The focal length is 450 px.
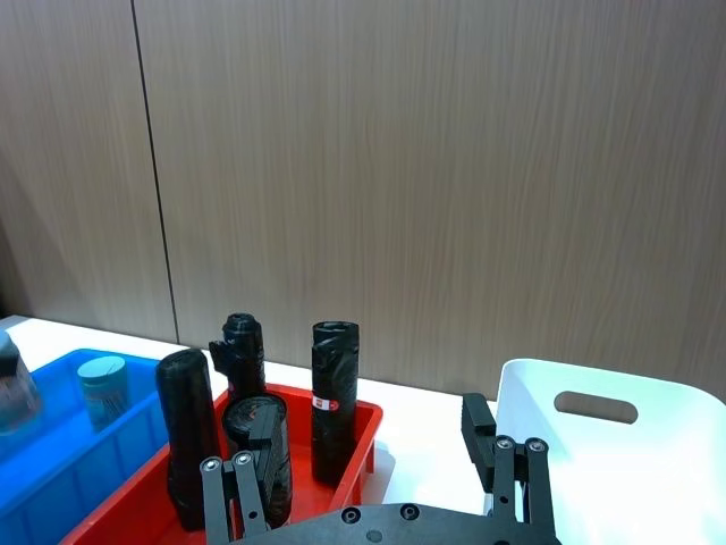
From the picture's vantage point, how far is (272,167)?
0.600 metres

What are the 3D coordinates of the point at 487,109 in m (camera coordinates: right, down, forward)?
(0.140, -0.182, 0.494)

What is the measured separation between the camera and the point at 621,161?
467 mm

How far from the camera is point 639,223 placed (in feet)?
1.574

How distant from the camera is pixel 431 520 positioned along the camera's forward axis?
101 mm

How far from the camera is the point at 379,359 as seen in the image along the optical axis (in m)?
0.642

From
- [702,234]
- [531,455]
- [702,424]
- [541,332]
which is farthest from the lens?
[541,332]

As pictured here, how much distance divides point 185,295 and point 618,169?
0.621m

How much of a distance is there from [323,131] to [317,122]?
0.046 feet

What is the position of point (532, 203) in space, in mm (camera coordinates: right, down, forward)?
(197, -79, 511)

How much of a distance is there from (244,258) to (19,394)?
0.340 m

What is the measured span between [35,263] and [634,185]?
929mm

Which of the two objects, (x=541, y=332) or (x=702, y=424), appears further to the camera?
(x=541, y=332)

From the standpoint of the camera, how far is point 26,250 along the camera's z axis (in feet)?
2.572

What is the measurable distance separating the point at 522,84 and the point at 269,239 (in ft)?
1.232

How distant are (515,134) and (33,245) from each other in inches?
31.70

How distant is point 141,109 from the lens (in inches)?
24.93

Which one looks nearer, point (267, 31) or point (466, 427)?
point (466, 427)

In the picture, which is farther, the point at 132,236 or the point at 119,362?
the point at 132,236

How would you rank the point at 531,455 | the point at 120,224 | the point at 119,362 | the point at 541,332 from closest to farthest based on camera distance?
the point at 531,455
the point at 119,362
the point at 541,332
the point at 120,224

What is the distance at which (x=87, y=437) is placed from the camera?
0.524 m

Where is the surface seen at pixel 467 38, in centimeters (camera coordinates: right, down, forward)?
(11.5, -25.3, 47.8)

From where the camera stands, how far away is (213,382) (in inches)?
25.34
